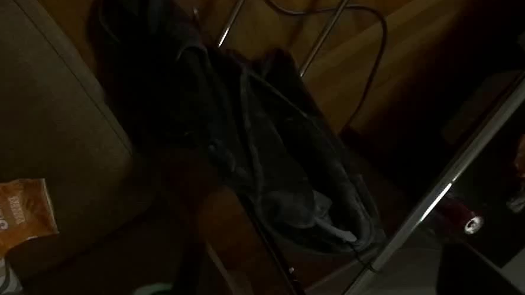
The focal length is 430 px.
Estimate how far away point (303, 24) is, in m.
1.283
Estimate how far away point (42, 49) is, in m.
0.742
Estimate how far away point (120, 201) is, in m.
0.903
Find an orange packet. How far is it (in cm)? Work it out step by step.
Pixel: (12, 204)
Opposite edges: (5, 183), (24, 241)
Apparent span = √((24 − 5)² + (241 − 183)²) = 61 px
Physical span ≈ 11.8 cm
Distance from the camera = focal length × physical span ÷ apparent span = 430 × 11.8 ÷ 61 = 83.2 cm
